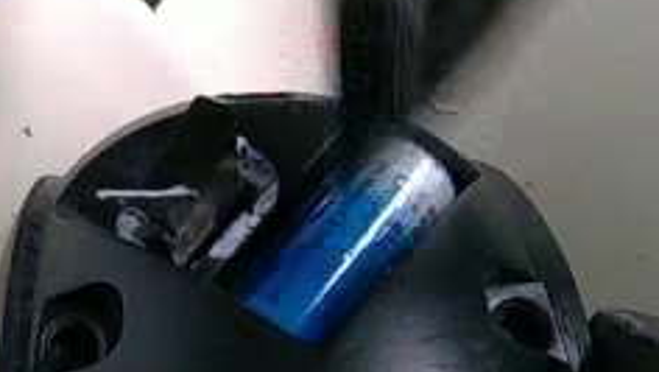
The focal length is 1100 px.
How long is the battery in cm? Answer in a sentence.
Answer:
Lengthwise, the battery comes in at around 2.1 cm.
